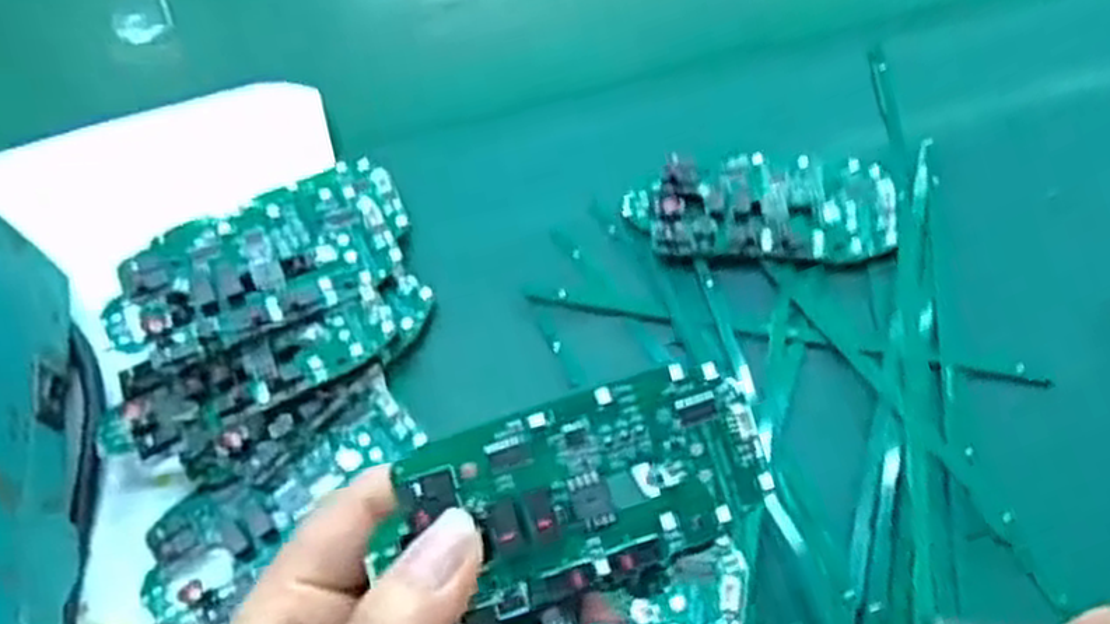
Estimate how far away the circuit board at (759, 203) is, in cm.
39.6
